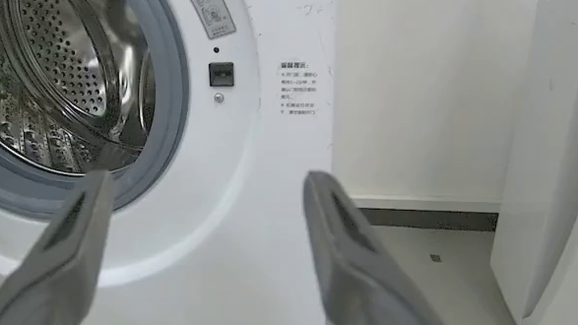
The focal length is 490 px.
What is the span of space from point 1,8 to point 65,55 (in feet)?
0.426

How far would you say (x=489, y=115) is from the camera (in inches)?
37.11

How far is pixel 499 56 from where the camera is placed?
896 mm

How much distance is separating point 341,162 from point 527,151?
1.103 ft

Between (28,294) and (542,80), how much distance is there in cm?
74.4

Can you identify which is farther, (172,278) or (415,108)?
(415,108)

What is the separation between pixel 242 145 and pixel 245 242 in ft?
0.331

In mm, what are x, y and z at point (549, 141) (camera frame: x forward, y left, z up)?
(686, -331, 28)

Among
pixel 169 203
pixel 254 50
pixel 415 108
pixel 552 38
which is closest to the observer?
pixel 254 50

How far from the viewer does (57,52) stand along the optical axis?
0.801 m

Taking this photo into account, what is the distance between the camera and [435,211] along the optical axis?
1033mm

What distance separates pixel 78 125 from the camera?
85.1cm

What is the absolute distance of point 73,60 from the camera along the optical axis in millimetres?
806

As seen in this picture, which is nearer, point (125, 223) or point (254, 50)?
point (254, 50)

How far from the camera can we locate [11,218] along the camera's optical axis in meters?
0.511

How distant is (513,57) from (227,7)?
0.654m

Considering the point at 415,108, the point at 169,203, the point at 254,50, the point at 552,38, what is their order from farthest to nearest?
the point at 415,108 → the point at 552,38 → the point at 169,203 → the point at 254,50

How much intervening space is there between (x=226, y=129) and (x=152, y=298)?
0.725ft

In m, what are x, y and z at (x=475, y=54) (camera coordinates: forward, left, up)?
(0.897, -0.315, 0.186)

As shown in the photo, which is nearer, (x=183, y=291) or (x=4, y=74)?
(x=183, y=291)

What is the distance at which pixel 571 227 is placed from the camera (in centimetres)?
68.7

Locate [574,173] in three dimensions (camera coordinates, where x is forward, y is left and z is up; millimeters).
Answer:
(653, -343, -14)

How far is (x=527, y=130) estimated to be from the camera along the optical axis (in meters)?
0.759
